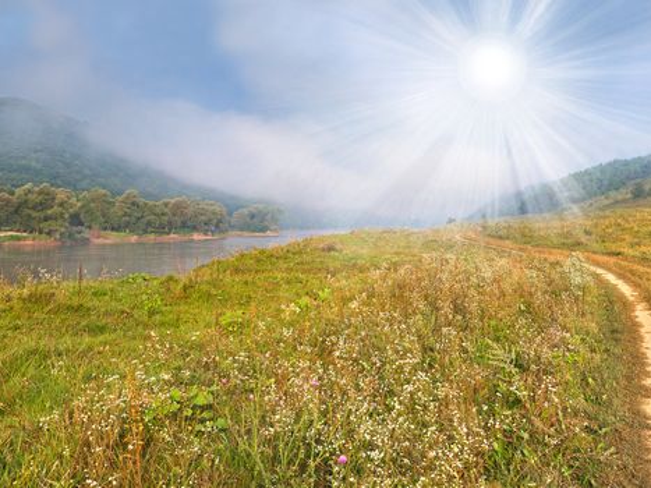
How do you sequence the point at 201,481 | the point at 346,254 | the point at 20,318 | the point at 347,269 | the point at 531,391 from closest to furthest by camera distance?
the point at 201,481, the point at 531,391, the point at 20,318, the point at 347,269, the point at 346,254

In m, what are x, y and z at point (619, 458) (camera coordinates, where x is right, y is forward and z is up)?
(3.57, 4.31, -2.59)

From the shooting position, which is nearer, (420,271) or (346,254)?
(420,271)

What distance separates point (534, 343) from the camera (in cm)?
656

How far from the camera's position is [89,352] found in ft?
23.4

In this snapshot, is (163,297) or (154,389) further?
(163,297)

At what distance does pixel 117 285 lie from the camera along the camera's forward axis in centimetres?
1378

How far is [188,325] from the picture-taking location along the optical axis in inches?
365

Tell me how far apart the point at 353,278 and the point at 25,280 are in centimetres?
1076

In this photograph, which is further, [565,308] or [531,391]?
[565,308]

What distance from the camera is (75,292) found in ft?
37.6

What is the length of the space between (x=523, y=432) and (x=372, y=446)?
1.92 metres

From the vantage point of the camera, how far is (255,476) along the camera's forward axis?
137 inches

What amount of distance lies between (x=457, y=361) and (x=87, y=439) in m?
4.82

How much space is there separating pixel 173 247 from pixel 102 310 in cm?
5894

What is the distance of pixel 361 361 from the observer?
18.7 feet

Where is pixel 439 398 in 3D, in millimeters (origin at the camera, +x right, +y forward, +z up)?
(1502, 4801, -2003)

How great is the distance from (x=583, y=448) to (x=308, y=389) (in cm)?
337

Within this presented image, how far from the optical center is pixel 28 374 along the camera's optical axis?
5851mm

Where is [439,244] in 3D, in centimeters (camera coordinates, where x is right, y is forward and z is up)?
(1073, 3429, -10)

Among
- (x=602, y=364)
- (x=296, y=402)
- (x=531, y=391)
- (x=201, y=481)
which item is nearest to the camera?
(x=201, y=481)

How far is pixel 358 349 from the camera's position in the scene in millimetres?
6459

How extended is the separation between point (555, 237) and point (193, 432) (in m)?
42.7
